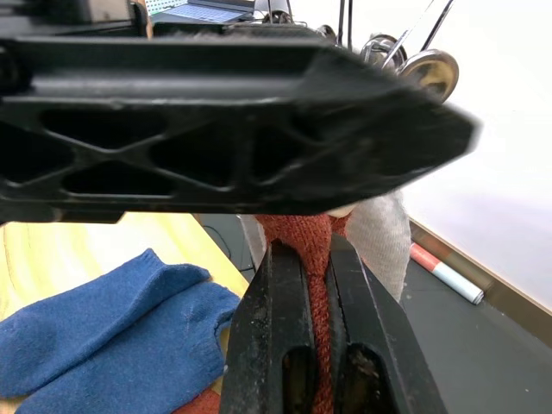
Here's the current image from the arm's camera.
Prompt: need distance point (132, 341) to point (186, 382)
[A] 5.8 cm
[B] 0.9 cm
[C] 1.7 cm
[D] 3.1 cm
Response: [A] 5.8 cm

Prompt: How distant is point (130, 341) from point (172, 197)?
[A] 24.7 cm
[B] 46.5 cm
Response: [A] 24.7 cm

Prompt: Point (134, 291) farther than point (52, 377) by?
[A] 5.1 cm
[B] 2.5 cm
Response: [A] 5.1 cm

